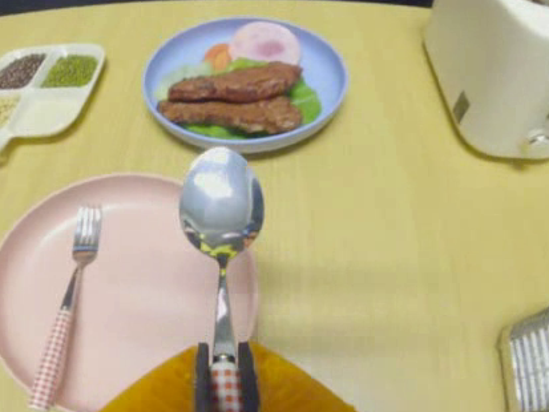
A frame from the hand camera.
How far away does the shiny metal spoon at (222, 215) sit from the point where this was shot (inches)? ~6.9 in.
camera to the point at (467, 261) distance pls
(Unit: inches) ~13.0 in.
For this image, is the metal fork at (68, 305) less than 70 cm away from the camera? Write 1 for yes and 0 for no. 1
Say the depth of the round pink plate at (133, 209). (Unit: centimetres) ~33.6 cm.
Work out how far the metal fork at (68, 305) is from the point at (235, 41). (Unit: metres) ~0.363 m.
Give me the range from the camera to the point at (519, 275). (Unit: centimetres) ~32.1 cm.
